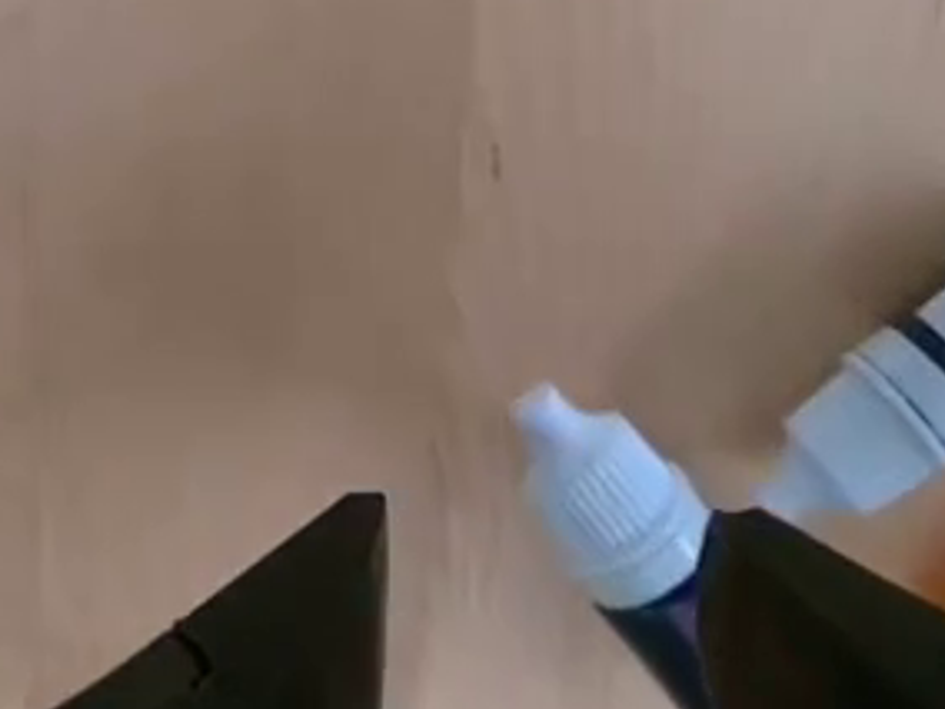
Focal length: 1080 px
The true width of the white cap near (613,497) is 1.5 centimetres.
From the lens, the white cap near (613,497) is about 12.4 centimetres away.
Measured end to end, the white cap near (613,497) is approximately 2.7 centimetres.
